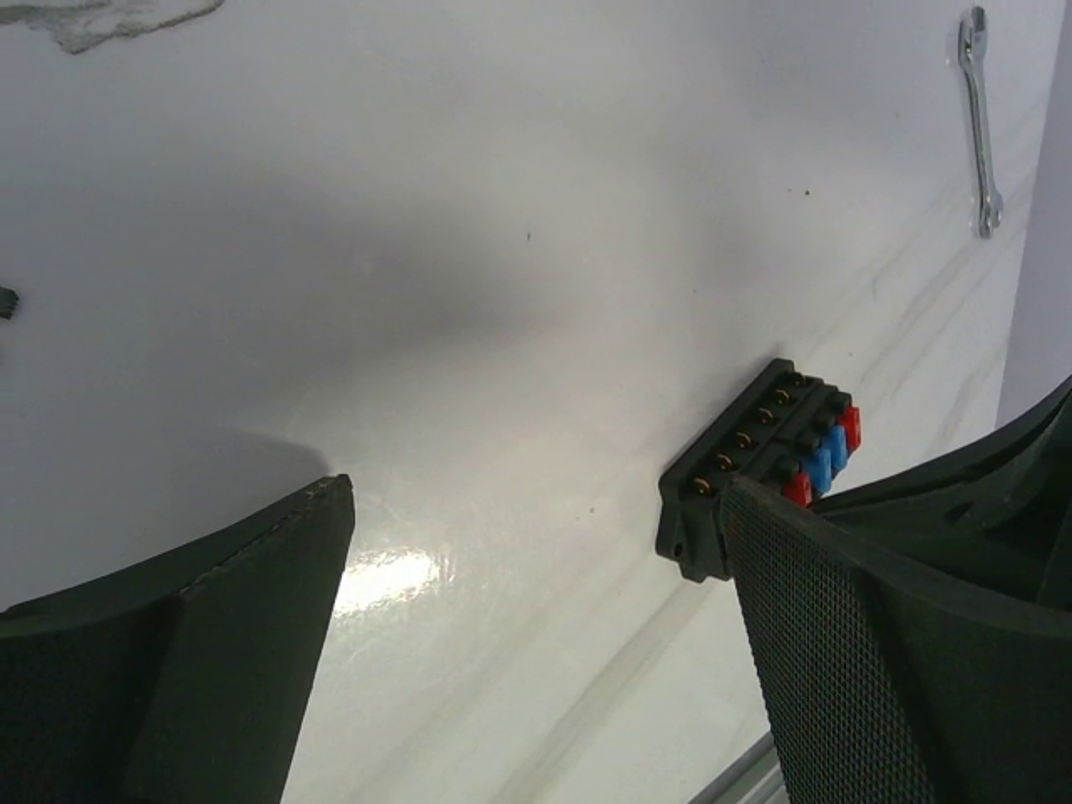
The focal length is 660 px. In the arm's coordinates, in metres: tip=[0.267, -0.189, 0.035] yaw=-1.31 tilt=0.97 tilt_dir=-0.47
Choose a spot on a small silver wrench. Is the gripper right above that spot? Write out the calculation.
Small silver wrench: pixel (974, 25)
Going straight down, the gripper lands at: (427, 454)
Offset right in the picture ~ 0.404 m
Offset up in the picture ~ 0.190 m
Picture right, in the arm's axes = (cos(yaw), sin(yaw)) = (cos(-1.31), sin(-1.31)) = (0.258, -0.966)
Picture up, in the arm's axes = (-sin(yaw), cos(yaw)) = (0.966, 0.258)
Move = offset right * picture right + offset up * picture up = 0.404 * (0.258, -0.966) + 0.190 * (0.966, 0.258) = (0.288, -0.341) m
Target = tip + move = (0.267, -0.189) + (0.288, -0.341) = (0.555, -0.530) m
Length of the move = sqrt(0.288**2 + (-0.341)**2) = 0.446 m
Lined up (within 0.02 m)? 0.446 >= 0.02, so no
